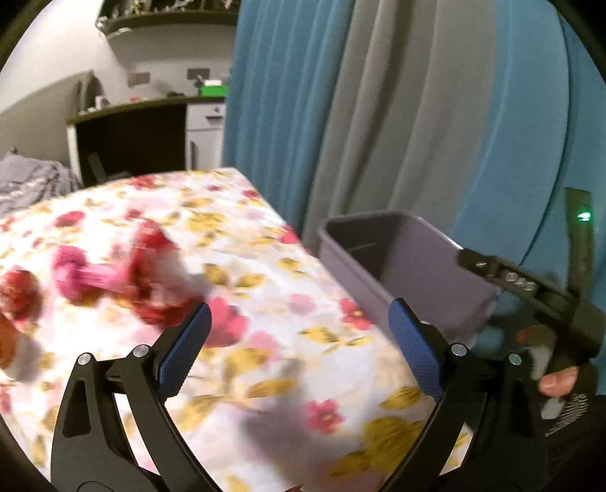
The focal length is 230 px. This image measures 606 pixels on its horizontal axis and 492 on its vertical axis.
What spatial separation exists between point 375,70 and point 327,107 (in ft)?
0.472

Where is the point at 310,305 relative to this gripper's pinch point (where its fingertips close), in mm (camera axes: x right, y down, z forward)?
(11, 32, 104)

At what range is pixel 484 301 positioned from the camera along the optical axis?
0.274 meters

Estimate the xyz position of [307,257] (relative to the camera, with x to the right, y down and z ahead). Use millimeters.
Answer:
(9, 21, 296)

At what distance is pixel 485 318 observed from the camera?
0.202 m

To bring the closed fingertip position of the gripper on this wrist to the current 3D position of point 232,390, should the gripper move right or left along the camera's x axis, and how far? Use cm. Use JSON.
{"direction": "left", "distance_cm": 5.3}

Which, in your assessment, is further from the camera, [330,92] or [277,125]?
[277,125]

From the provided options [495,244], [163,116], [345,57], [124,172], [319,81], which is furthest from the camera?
[124,172]

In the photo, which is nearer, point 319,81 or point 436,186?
point 436,186

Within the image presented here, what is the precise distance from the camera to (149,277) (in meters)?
0.159

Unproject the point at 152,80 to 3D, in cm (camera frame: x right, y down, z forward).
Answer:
(-105.3, -114.5, 108.1)

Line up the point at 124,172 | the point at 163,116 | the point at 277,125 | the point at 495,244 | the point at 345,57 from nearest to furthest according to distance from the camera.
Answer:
the point at 495,244, the point at 345,57, the point at 277,125, the point at 163,116, the point at 124,172

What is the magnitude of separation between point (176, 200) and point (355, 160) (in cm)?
33.4

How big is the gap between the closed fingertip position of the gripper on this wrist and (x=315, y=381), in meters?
0.089

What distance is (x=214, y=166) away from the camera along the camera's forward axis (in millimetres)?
1223

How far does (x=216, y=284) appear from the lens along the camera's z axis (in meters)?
0.231

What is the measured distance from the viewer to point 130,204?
0.326 metres

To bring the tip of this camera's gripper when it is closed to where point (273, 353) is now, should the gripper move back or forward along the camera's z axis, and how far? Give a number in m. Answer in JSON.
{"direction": "forward", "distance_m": 0.050}

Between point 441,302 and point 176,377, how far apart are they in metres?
0.426

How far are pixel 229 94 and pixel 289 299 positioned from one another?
44.30 inches

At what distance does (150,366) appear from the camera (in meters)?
0.060

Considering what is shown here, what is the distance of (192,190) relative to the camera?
39.7 centimetres

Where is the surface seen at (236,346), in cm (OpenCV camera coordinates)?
(-5.5, 9.1, 18.0)

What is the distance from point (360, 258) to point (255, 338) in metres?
0.249

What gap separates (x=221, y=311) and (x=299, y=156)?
405 millimetres

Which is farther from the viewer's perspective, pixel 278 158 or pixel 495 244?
pixel 278 158

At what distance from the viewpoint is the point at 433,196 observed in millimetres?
356
